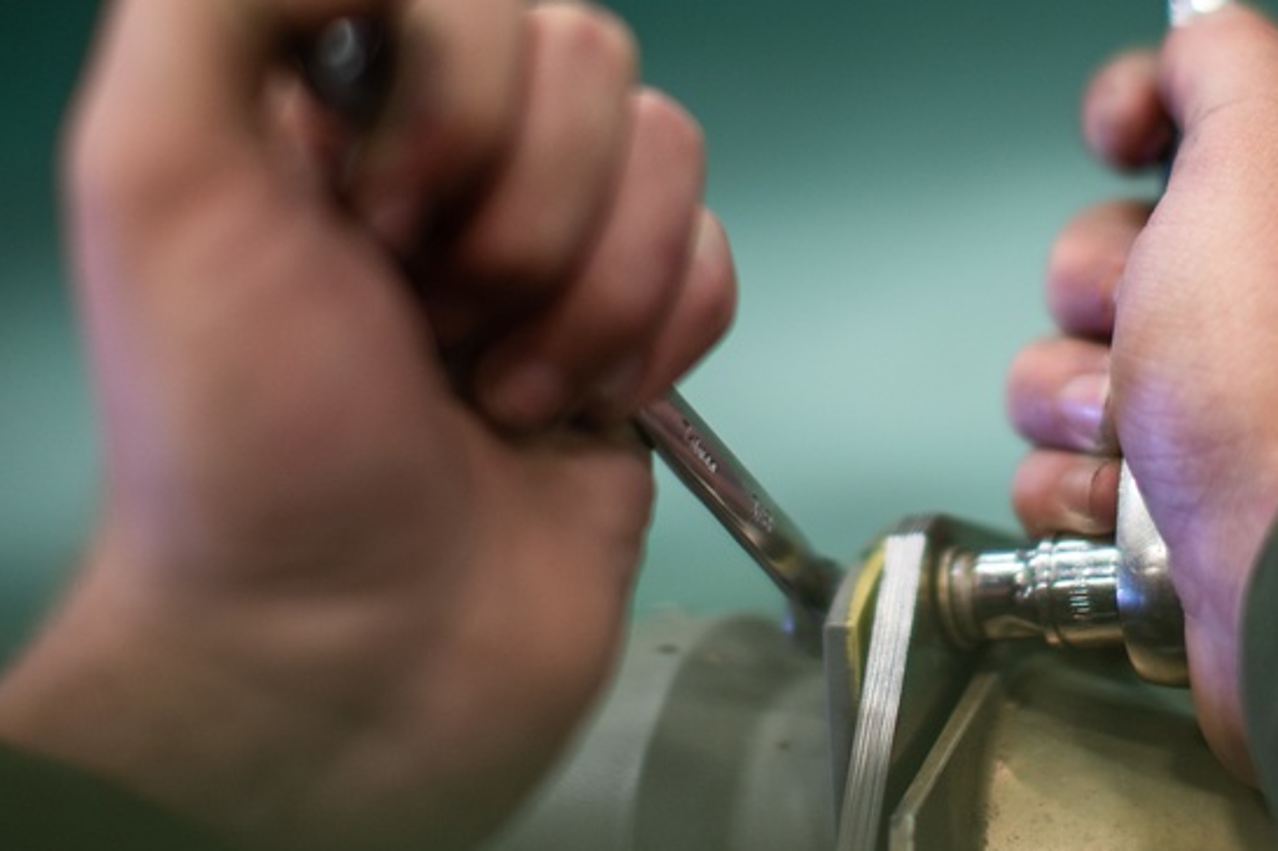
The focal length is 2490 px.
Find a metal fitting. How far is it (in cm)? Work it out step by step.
Location: (1033, 594)
Edge pixels: (940, 597), (1115, 592)
Apparent size = √((1115 − 940)² + (597 − 592)²) = 175 px
True size ≈ 2.5 cm
Depth = focal length × true size / apparent size = 2490 × 2.5 / 175 = 35.6 cm
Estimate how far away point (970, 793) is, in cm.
34.6
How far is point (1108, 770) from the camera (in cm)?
34.9
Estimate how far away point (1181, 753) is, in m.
0.35
